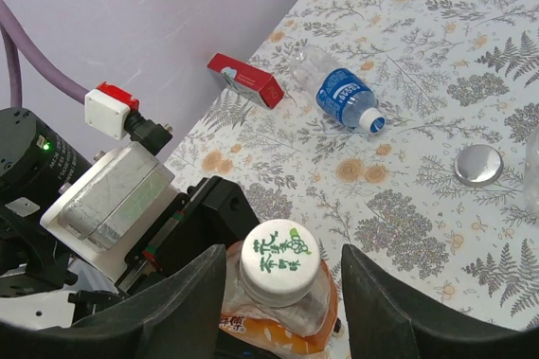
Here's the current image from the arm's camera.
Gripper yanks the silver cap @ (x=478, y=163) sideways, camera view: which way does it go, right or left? left
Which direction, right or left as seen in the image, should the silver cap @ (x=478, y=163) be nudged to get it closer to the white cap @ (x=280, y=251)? left
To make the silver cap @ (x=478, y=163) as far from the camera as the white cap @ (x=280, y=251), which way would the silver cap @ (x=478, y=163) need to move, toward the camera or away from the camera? toward the camera
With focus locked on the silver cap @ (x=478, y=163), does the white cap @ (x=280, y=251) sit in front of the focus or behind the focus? in front of the focus
